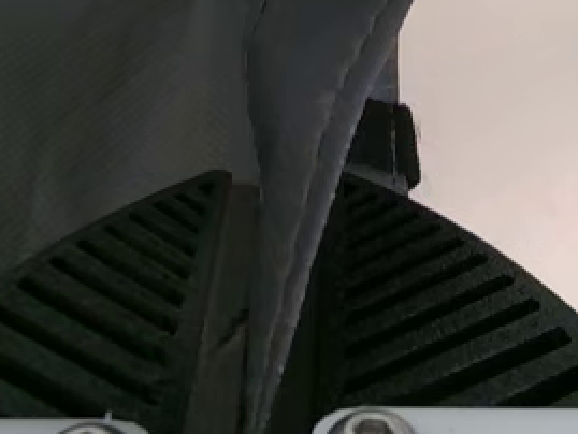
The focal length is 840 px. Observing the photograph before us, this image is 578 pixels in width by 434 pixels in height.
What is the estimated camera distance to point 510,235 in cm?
40.6

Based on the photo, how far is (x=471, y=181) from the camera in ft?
1.32

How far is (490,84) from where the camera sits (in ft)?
1.36

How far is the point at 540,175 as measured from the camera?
16.49 inches

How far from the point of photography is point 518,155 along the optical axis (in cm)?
41.5

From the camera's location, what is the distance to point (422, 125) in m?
0.40

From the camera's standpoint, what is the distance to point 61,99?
245 mm
